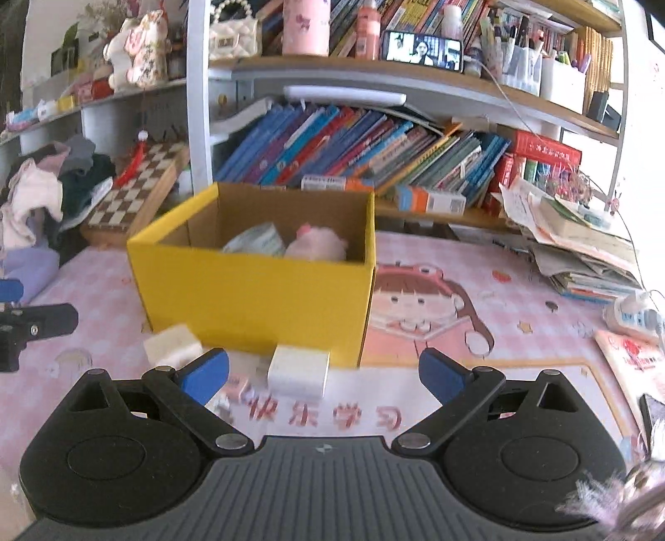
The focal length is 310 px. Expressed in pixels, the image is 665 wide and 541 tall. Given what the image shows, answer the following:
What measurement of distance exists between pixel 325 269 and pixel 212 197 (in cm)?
26.9

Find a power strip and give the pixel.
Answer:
(634, 316)

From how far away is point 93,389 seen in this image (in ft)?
0.211

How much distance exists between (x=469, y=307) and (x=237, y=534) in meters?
0.416

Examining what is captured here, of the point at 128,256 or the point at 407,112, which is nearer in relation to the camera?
the point at 128,256

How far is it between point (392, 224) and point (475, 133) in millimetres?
287

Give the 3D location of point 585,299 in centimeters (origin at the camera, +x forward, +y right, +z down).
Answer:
(40.1, 46.9, 3.9)

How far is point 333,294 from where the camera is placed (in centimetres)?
25.1

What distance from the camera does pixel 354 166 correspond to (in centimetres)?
61.6

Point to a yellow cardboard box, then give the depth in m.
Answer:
[254, 291], 0.261 m

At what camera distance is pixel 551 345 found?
32.1cm

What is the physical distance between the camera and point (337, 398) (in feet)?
0.874

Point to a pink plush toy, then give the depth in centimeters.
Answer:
[316,248], 36.3 centimeters

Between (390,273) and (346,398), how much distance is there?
0.770ft

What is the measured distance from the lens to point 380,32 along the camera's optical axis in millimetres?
438

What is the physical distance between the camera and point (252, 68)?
0.516 meters

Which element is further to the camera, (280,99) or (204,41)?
(280,99)

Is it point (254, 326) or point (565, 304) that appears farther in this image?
point (565, 304)

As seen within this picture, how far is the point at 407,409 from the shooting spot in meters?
0.256

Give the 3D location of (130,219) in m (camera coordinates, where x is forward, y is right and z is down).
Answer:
(0.474, -0.340, -0.103)
